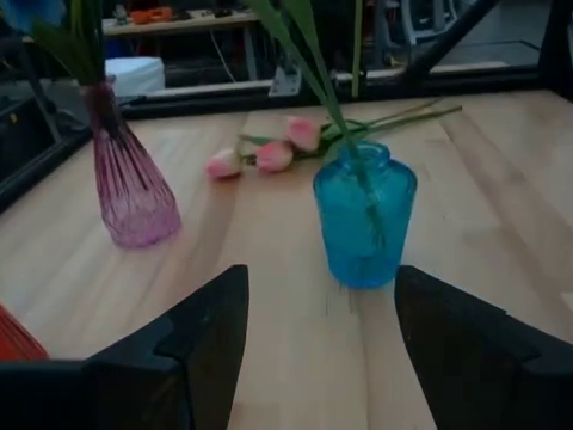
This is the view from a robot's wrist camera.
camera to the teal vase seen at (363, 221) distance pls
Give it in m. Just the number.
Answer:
0.248
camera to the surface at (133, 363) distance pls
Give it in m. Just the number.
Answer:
0.057
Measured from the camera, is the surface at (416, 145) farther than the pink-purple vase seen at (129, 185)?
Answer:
yes
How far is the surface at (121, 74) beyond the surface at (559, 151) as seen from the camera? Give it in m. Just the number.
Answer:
1.777
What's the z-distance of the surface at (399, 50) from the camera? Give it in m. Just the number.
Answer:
2.972
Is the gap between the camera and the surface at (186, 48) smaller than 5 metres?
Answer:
yes
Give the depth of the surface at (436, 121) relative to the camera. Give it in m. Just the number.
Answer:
0.533
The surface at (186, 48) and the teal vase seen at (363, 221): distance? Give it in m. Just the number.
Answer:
3.331
